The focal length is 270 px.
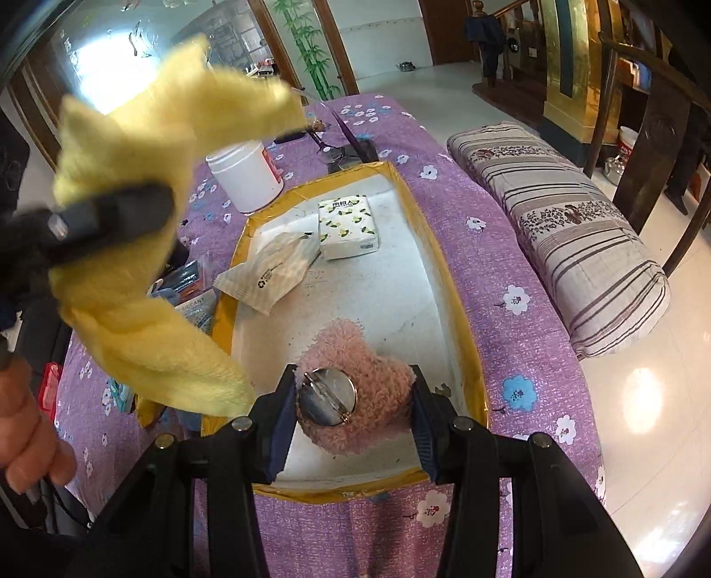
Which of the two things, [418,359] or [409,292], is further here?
[409,292]

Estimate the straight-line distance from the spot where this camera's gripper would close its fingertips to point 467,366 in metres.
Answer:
0.063

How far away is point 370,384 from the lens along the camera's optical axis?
0.100 meters

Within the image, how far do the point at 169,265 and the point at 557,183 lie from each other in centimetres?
75.3

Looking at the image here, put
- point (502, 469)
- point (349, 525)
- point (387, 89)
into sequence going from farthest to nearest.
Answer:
1. point (387, 89)
2. point (349, 525)
3. point (502, 469)

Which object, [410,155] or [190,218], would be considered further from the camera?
[190,218]

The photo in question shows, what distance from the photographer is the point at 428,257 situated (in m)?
0.213

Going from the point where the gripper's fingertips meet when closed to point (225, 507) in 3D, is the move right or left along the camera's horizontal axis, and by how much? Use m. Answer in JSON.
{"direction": "left", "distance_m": 0.029}

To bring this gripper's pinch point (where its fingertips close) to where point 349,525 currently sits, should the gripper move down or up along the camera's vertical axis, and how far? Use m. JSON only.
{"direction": "down", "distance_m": 0.111}

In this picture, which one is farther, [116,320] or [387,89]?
[387,89]

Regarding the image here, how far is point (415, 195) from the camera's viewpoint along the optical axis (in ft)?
0.929

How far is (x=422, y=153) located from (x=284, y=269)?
245 mm

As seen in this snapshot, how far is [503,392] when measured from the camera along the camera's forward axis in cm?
15.5

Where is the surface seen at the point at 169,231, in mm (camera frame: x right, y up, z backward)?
(-63, 24, -77)

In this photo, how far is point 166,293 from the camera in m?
0.259

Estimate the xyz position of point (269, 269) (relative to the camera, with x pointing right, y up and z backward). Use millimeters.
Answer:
(-71, 27, -228)

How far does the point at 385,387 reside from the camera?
3.95 inches

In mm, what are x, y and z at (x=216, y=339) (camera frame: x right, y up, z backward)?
(-118, -33, -216)

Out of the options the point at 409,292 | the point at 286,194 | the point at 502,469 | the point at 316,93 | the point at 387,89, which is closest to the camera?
the point at 502,469

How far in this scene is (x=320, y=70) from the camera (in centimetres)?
97.3

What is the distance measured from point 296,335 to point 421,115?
249.1 centimetres

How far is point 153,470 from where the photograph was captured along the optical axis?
0.161ft

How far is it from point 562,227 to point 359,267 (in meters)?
0.391

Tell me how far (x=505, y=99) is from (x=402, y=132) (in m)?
2.598

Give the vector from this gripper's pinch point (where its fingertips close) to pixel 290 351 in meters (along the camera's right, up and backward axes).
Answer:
(-0.054, -0.006, -0.098)

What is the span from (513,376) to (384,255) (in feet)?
0.513

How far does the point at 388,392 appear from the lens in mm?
100
